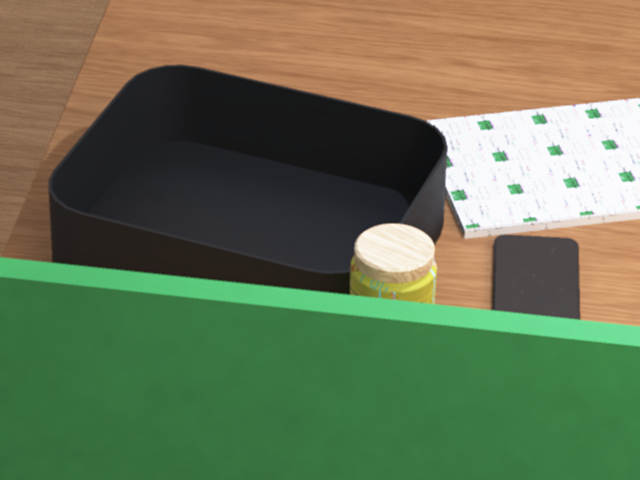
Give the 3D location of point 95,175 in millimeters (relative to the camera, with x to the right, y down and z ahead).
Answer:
(-195, -56, 2308)

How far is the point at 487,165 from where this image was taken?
2.37 metres

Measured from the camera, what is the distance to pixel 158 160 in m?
2.38

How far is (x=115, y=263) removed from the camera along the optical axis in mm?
2191

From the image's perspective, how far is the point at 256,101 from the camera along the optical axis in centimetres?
235.1

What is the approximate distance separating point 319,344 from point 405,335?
56mm

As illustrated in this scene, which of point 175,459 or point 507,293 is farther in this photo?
point 507,293

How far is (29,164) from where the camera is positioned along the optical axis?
3.60m

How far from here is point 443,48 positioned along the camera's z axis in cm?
254.4

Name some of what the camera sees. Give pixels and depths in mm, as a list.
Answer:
- phone (536,276): 2241 mm

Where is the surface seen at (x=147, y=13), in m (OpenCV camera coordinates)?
(-0.168, -0.221, 2.586)

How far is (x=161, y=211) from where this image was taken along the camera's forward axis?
91.17 inches

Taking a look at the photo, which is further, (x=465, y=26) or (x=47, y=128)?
(x=47, y=128)

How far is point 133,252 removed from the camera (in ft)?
7.14

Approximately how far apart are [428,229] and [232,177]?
0.672 feet

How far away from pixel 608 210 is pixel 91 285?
0.76 m

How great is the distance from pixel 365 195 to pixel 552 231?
6.64 inches

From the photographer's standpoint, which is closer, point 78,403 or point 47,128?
point 78,403
